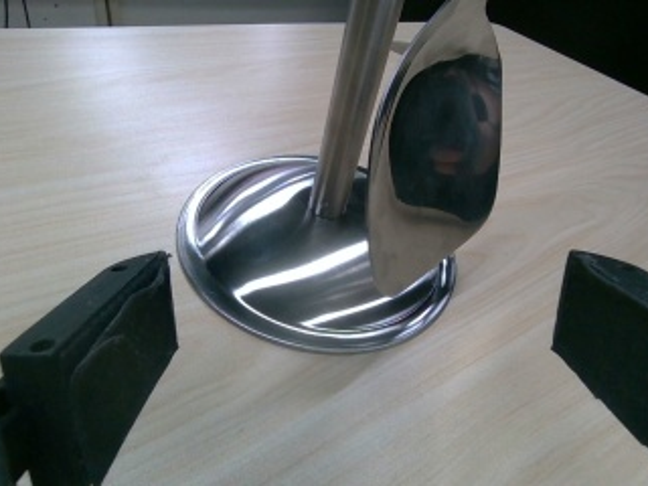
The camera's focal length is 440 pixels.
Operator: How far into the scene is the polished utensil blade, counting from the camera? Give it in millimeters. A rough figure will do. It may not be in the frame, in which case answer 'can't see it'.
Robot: 154 millimeters
